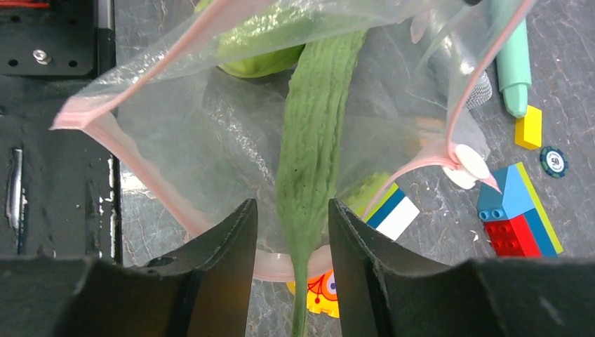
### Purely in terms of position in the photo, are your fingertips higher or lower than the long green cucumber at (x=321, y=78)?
The fingertips are lower in the photo.

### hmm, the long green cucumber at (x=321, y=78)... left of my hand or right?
I'm going with right.

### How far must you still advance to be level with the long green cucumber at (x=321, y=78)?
Estimated 9.9 cm.

